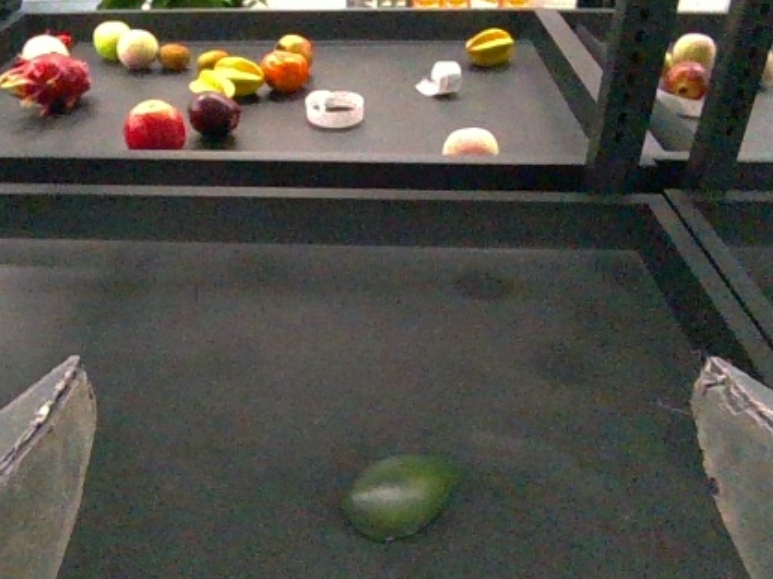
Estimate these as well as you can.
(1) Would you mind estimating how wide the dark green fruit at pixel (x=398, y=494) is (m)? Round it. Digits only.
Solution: 0.06
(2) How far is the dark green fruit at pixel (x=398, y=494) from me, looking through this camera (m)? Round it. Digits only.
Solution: 0.55
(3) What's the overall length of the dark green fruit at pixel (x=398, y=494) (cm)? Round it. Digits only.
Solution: 8
